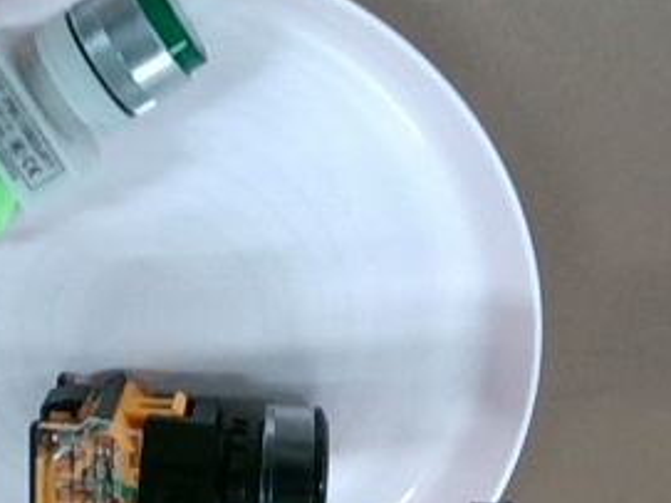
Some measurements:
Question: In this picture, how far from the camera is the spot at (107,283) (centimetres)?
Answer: 23.1 cm

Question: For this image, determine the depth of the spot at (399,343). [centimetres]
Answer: 24.1 cm

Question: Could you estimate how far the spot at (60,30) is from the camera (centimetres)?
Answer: 19.1 cm

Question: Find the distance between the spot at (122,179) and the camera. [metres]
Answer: 0.224 m

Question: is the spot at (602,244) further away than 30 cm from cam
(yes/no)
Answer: no

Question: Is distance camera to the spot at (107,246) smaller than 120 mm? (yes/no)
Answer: no

